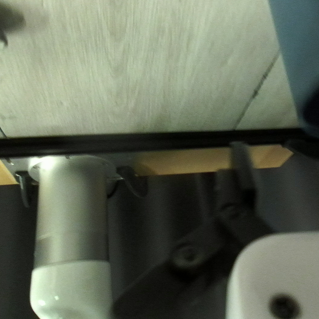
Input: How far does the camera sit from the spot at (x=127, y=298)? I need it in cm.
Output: I'd say 9.2 cm.
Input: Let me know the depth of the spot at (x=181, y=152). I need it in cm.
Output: The depth is 51.5 cm.
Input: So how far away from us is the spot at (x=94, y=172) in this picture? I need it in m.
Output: 0.472 m or so.
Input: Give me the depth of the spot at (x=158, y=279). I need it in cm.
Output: Its depth is about 9.5 cm.
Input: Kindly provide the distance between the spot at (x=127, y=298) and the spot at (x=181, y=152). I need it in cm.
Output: Best guess: 42.8 cm.
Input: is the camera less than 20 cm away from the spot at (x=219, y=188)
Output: Yes
